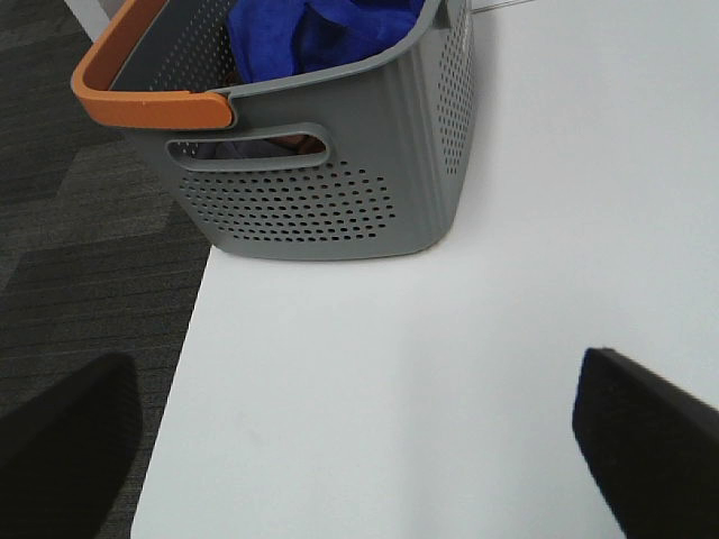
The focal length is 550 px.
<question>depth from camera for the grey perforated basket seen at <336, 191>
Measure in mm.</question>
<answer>About 406 mm</answer>
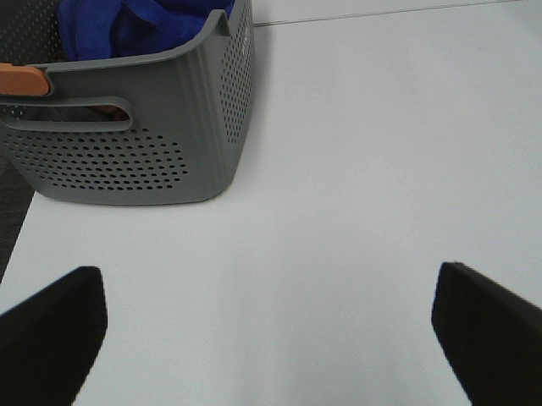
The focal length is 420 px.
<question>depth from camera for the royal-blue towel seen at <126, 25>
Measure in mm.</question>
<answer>About 492 mm</answer>
